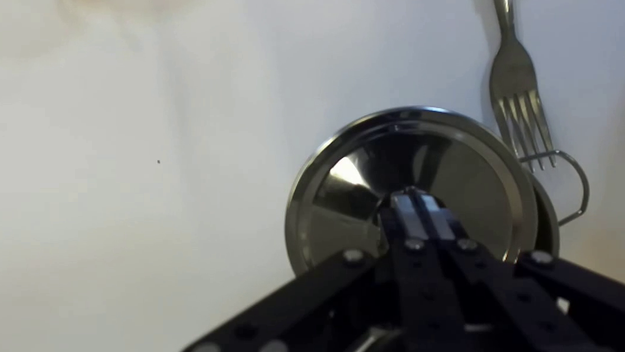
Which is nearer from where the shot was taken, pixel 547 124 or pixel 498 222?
pixel 498 222

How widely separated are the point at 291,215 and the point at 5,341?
22.8 centimetres

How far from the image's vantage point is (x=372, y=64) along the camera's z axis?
222mm

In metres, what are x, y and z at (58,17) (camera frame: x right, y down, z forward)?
(-0.129, -0.081, 0.229)

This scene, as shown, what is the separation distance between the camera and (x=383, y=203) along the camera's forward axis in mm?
171

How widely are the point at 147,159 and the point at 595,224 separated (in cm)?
25.0

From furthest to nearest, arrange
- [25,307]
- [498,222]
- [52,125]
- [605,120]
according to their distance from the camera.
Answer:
[25,307], [52,125], [605,120], [498,222]

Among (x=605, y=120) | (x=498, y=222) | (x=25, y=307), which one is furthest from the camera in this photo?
(x=25, y=307)

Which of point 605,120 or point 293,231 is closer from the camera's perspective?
point 293,231

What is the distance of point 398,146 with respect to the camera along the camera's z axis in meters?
0.165

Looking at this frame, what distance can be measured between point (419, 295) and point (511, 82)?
0.158 metres

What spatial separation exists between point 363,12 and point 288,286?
0.513 feet

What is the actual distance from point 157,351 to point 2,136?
0.501 ft

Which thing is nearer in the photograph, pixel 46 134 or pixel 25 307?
pixel 46 134

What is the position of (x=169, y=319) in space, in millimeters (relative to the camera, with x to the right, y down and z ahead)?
(-86, 87, 267)

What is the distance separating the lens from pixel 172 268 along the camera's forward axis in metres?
0.259

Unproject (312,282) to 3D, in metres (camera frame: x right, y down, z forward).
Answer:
(0.000, 0.027, 0.111)

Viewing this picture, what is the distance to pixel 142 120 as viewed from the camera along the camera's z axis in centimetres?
23.8

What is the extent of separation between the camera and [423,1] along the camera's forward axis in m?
0.213

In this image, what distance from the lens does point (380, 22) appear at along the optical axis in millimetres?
217

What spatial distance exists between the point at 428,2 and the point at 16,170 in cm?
24.0

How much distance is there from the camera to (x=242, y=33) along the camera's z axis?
22.3 centimetres

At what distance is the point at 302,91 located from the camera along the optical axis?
0.228 meters
